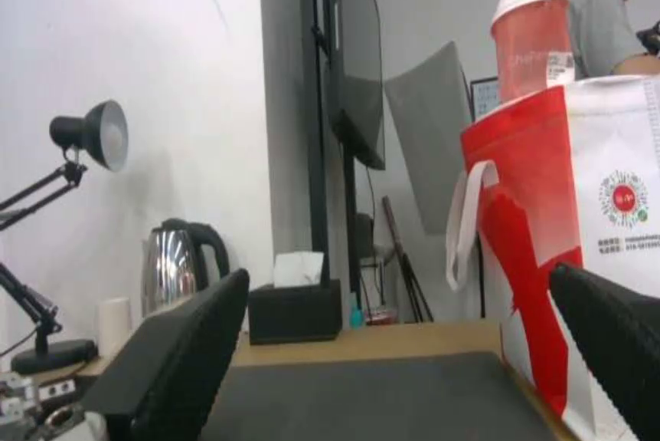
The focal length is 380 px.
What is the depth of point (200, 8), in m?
0.975
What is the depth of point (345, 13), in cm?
91.0
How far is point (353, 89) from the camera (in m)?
0.983
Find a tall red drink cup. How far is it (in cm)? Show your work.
Pixel: (532, 37)
Edge pixels: (491, 34), (568, 27)
Apparent span = √((568 − 491)² + (34 − 27)²) = 77 px
True span ≈ 8.5 cm
Distance from the camera = focal length × true span / apparent span = 380 × 8.5 / 77 = 41.9 cm
